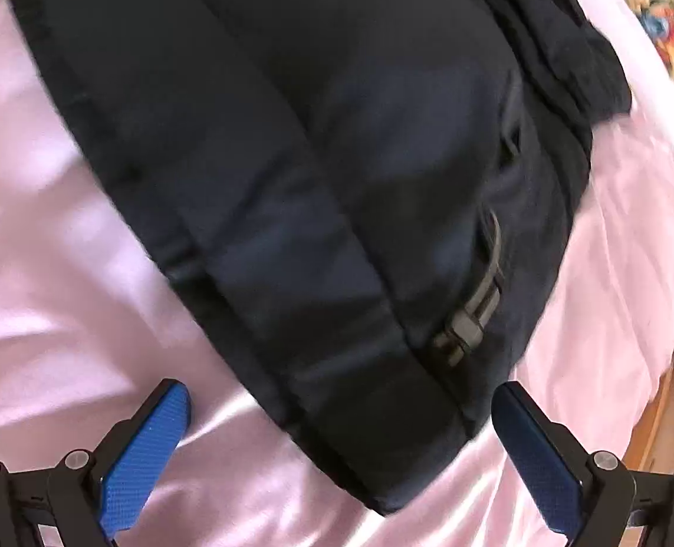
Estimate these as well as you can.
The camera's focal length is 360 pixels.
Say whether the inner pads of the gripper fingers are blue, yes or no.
Yes, the inner pads of both fingers are blue.
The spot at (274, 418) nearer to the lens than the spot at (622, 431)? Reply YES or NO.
YES
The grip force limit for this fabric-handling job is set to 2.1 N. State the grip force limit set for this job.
2.1 N
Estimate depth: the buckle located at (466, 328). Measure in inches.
5.1 inches
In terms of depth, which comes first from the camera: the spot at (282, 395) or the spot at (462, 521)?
the spot at (282, 395)
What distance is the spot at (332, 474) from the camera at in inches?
4.3 inches
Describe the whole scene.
A black fabric item, which looks like a jacket or similar garment, lies on shiny pink bedding. Two gripper fingers with blue pads reach in from the bottom corners, on either side of the fabric's lower corner. A bit of wood shows at the right edge and a colorful patterned patch at the top right.
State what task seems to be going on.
The gripper seems to be about to grasp the corner of the black fabric item, perhaps to fold or move it.
